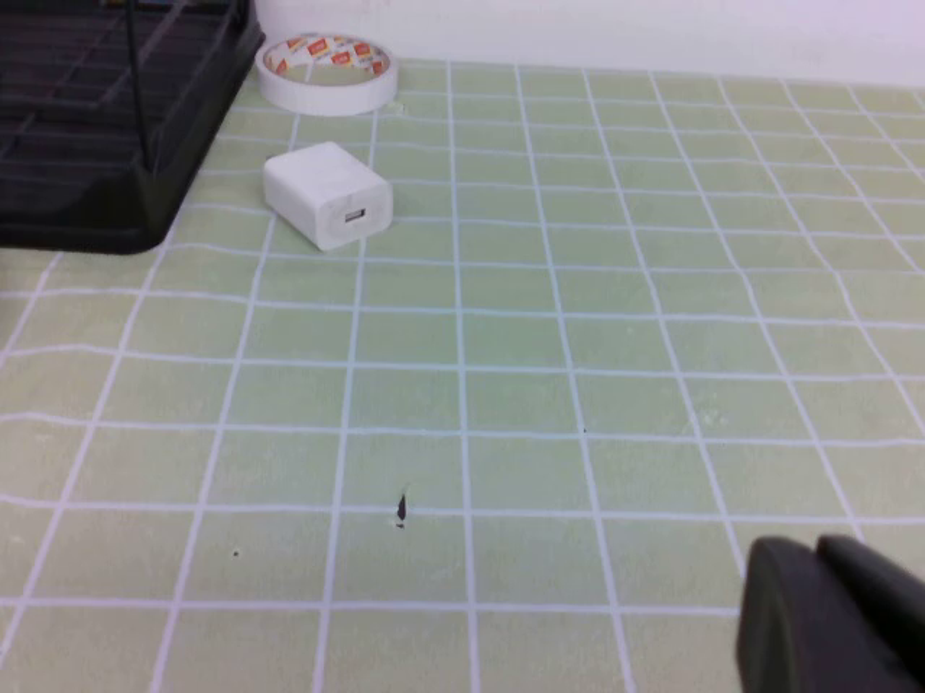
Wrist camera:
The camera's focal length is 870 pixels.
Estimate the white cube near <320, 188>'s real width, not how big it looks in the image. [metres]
0.063 metres
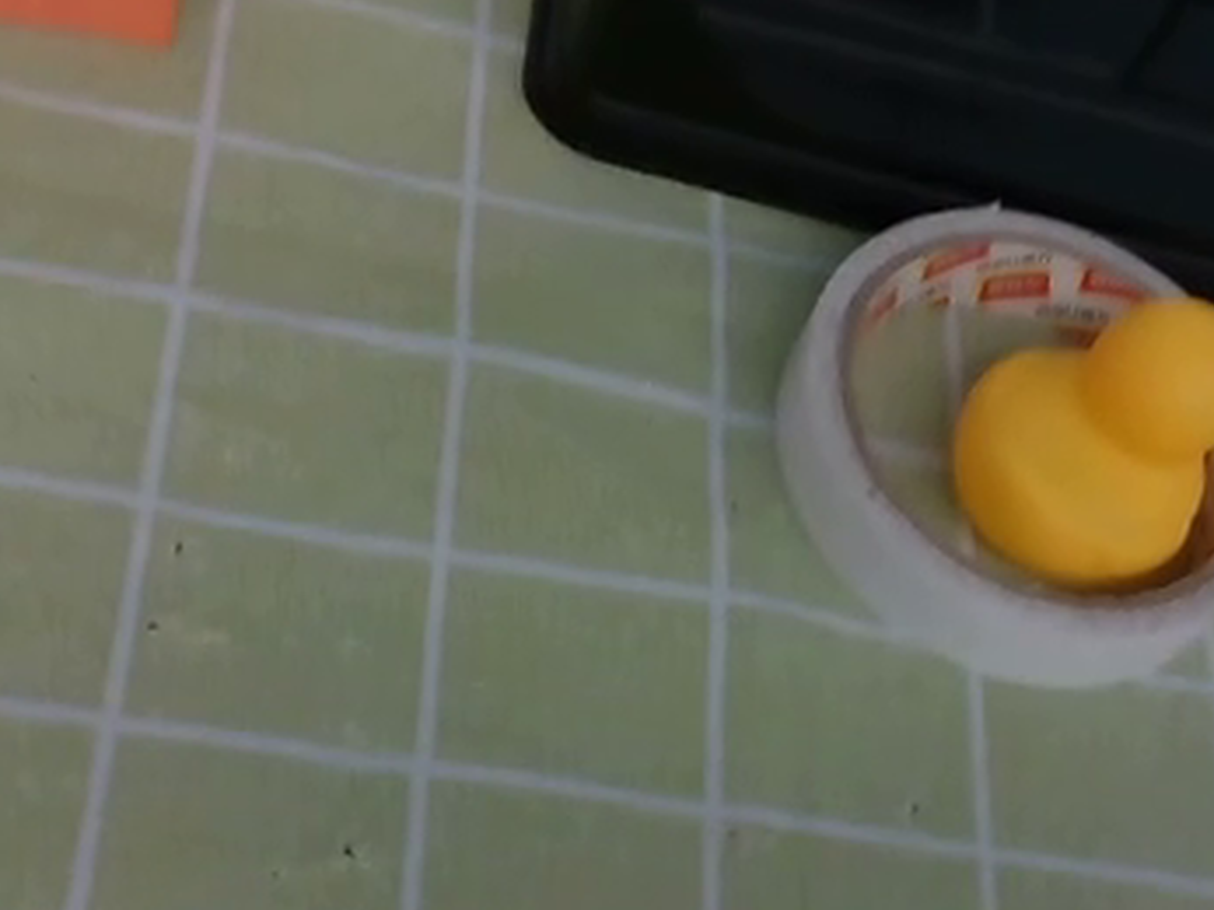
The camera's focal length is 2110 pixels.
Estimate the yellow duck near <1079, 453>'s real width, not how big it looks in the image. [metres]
0.045 metres
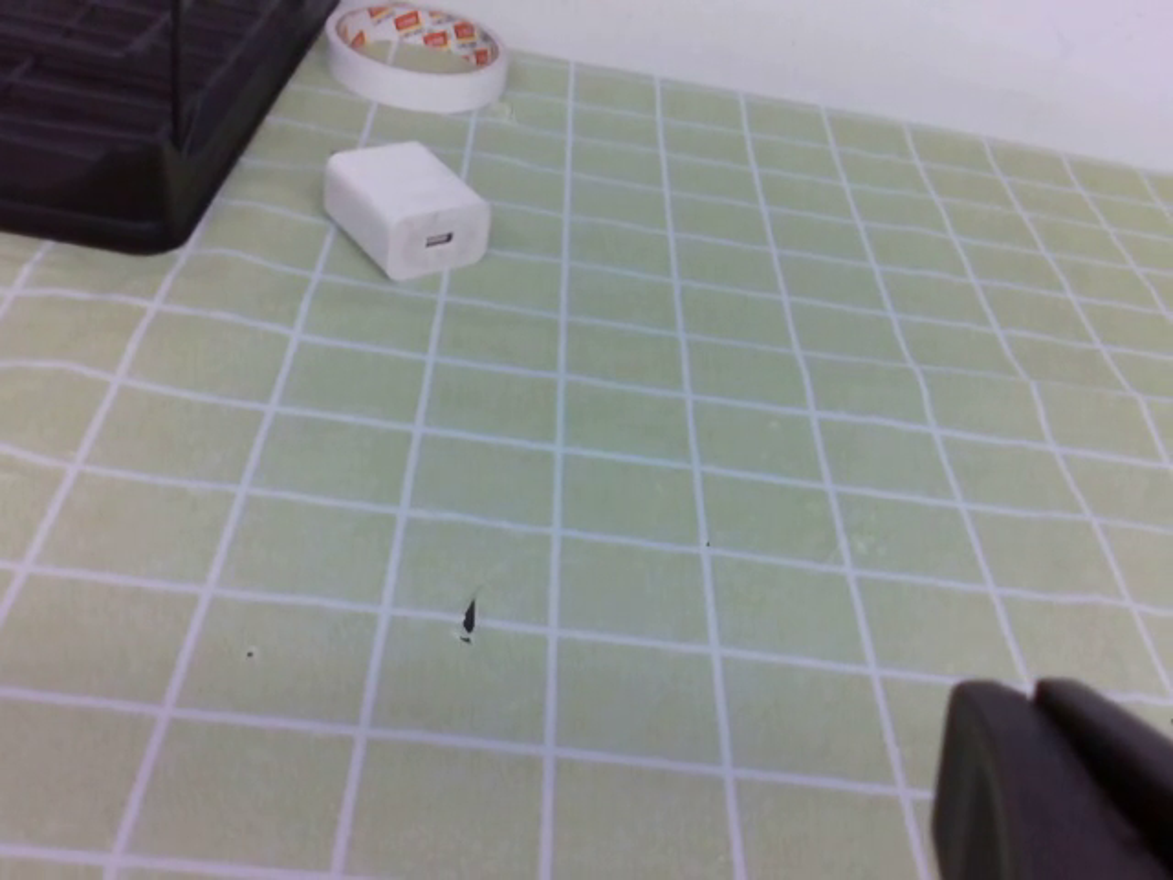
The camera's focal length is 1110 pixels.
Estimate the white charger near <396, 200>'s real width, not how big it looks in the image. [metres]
0.065 metres
